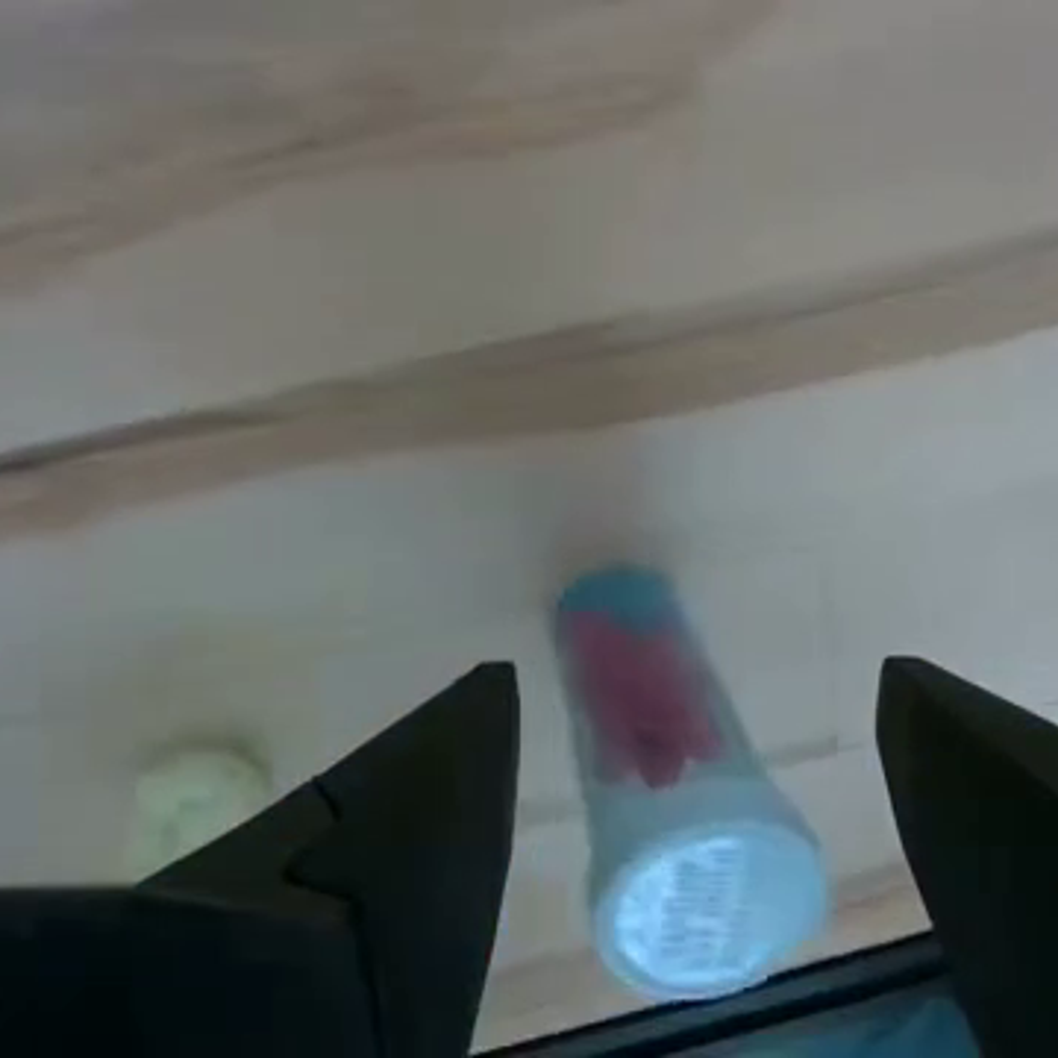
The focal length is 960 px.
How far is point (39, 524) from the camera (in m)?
0.13
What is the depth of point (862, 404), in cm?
14.7
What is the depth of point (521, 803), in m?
0.17
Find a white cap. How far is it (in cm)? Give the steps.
Pixel: (709, 906)
Edges: (594, 939), (825, 881)
Size in pixels = √((825 - 594)² + (939 - 881)²) = 238 px
Physical size ≈ 2.5 cm
Depth = focal length · physical size / size in pixels = 960 · 2.5 / 238 = 10.1 cm
